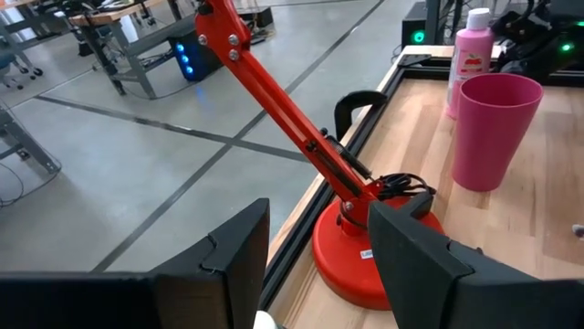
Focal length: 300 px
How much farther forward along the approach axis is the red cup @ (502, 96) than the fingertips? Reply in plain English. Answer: Something like 259 millimetres.
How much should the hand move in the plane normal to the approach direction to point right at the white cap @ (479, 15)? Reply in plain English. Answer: The gripper should go 240 millimetres right and 113 millimetres up.
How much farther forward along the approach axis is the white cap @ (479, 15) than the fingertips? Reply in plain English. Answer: Something like 348 millimetres.
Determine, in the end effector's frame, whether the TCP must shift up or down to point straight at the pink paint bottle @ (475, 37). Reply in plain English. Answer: It's up in the gripper's frame.
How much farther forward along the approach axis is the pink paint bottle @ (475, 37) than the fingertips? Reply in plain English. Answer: Something like 340 millimetres.
